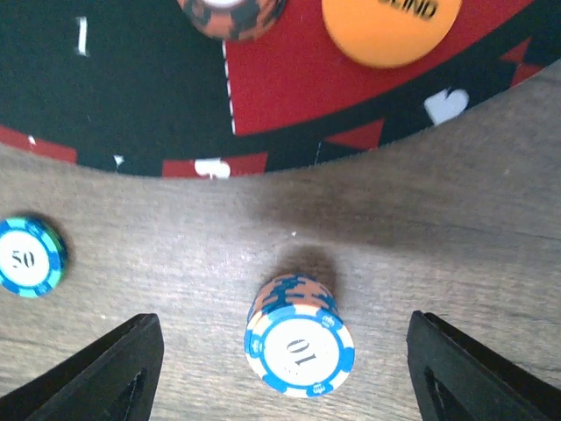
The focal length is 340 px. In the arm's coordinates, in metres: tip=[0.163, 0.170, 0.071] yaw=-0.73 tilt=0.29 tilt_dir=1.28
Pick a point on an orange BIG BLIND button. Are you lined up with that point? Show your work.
Orange BIG BLIND button: at (380, 32)
Going straight down, the gripper lands at: (300, 264)
Gap right in the picture ≈ 0.029 m
Gap up in the picture ≈ 0.093 m
Picture right, in the arm's axes = (cos(yaw), sin(yaw)) = (cos(-0.73), sin(-0.73)) = (0.745, -0.667)
Picture up, in the arm's axes = (-sin(yaw), cos(yaw)) = (0.667, 0.745)
Move = gap right × picture right + gap up × picture up = 0.029 × (0.745, -0.667) + 0.093 × (0.667, 0.745) = (0.084, 0.050) m
Target = tip + move = (0.163, 0.170) + (0.084, 0.050) = (0.247, 0.220) m
Distance to move = √(0.084² + 0.050²) = 0.098 m
Lined up (within 0.02 m)? 0.098 ≥ 0.02, so no
